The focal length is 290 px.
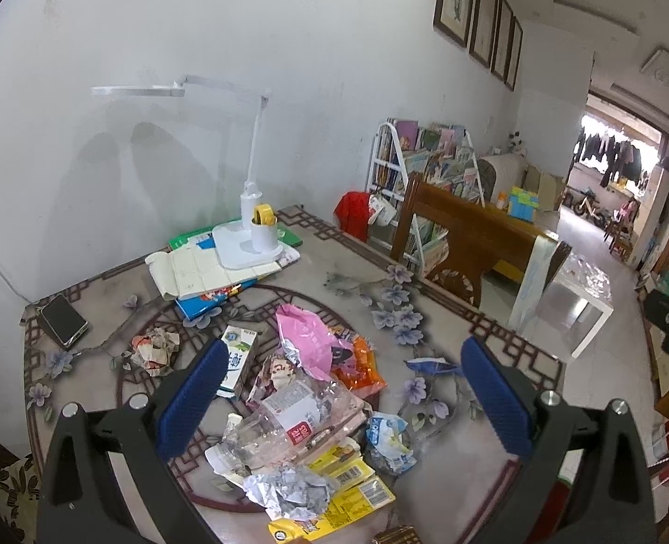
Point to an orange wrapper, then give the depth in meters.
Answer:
(362, 369), 0.387 meters

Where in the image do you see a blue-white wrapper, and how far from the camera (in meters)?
(390, 441), 0.309 meters

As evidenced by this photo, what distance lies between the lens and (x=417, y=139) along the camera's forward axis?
3.733ft

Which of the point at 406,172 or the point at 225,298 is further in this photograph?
the point at 406,172

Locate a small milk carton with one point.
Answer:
(239, 359)

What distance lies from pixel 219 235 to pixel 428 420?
590mm

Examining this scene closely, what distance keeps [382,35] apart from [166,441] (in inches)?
46.02

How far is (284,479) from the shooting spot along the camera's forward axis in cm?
20.7

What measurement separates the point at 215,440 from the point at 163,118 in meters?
0.64

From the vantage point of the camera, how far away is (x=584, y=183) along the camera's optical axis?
3.72 m

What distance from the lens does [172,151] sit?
554 mm

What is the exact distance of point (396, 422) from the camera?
342 millimetres

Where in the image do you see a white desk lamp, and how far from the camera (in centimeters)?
(244, 241), 63.9 centimeters

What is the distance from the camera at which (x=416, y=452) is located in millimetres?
325

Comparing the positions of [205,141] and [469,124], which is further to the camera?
[469,124]

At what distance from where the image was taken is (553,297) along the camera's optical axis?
1.85 metres

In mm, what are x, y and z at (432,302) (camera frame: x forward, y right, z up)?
(589, 209, -66)

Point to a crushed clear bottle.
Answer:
(292, 413)

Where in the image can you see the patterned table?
(464, 334)

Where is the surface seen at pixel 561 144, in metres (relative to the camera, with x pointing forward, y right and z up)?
(2.316, 2.647, 1.458)

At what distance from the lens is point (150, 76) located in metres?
0.41

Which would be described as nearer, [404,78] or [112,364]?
[112,364]

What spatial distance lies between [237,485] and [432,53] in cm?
157.2
